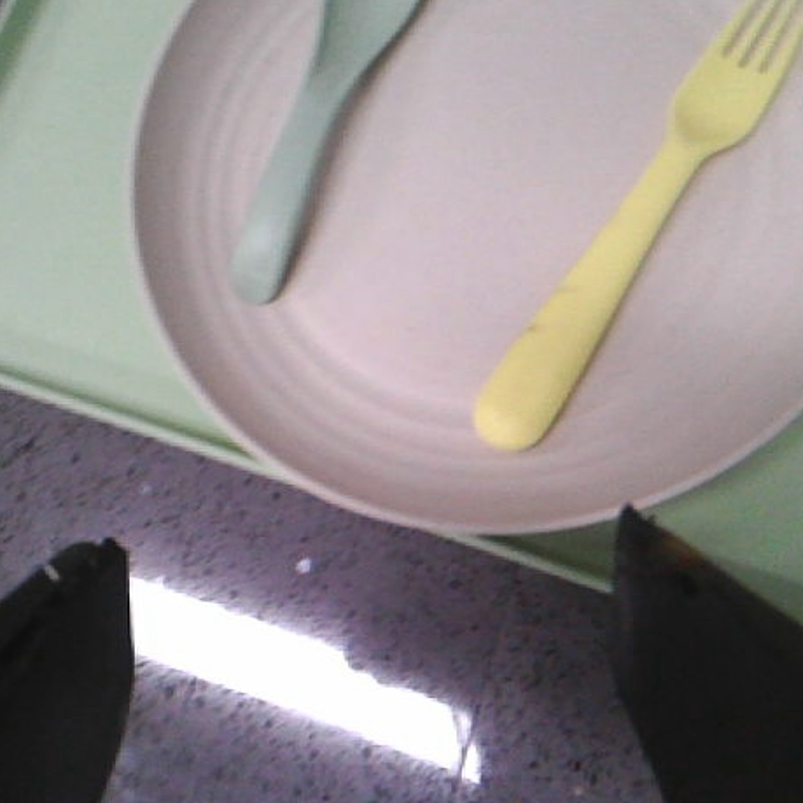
1. From the camera's view, compared with the plate at (x=441, y=314), is the fork at (x=632, y=224) right or left?
right
2. If the gripper were moved 8 cm forward, would its fingertips stop short of the plate at (x=441, y=314)?
yes
